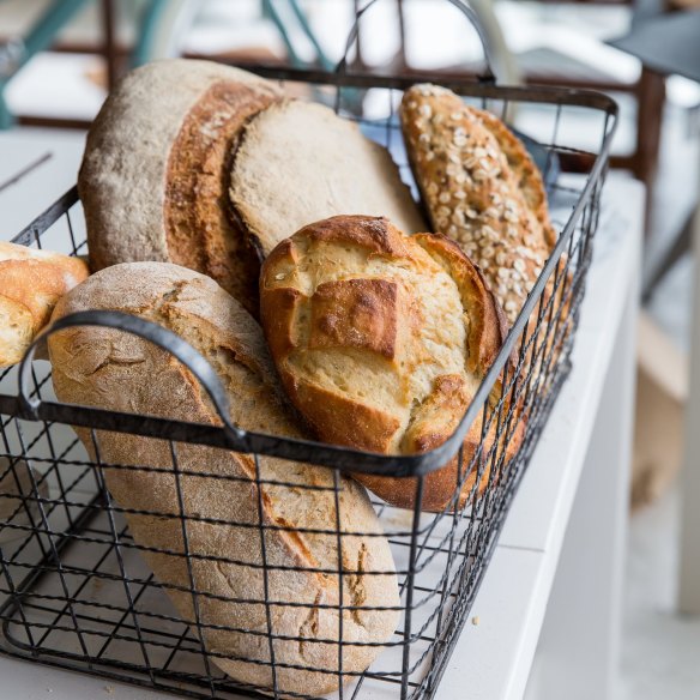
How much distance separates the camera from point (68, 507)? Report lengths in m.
1.123
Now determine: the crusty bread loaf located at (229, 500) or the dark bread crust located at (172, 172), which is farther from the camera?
dark bread crust
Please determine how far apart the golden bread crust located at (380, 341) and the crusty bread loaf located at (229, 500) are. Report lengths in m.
0.128
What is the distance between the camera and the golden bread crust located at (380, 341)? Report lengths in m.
0.925
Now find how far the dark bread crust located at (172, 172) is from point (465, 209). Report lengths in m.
0.218
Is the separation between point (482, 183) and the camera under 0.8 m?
nope
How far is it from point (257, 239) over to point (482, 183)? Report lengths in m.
0.184
